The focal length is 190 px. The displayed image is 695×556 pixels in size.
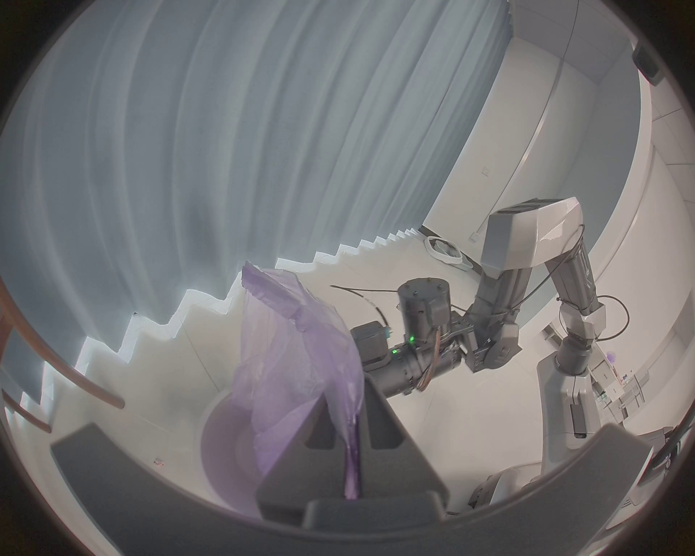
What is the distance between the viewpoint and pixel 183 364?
1.249ft

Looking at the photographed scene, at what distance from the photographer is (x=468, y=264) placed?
1.76 m

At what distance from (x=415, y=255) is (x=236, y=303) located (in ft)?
4.50

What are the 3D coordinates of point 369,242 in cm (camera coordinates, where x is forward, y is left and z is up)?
(136.3, -15.8, 26.1)

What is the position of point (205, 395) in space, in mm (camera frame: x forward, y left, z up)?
(353, 361, -299)

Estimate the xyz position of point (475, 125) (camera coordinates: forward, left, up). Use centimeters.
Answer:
(134.5, -131.7, 157.3)

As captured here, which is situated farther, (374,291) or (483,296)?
(374,291)

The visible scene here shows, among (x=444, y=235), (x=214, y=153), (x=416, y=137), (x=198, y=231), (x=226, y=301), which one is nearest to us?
(x=214, y=153)

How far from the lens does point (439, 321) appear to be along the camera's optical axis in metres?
0.17

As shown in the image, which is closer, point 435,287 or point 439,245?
point 435,287

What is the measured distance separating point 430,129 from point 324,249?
94.9 cm

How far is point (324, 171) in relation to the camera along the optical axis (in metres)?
0.61

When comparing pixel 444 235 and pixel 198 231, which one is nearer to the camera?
pixel 198 231

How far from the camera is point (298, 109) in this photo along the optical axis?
0.37m

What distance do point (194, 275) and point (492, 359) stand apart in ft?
2.40

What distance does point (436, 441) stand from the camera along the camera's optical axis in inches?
17.22

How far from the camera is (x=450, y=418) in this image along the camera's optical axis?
0.52 m

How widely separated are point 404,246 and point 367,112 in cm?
122.0

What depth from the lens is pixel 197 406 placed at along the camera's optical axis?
0.33 m

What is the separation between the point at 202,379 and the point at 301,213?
64.3cm

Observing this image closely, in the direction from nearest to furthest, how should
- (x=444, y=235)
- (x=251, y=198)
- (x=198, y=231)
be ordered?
(x=198, y=231) < (x=251, y=198) < (x=444, y=235)

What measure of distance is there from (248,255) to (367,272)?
0.63m

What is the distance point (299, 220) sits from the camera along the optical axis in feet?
2.34
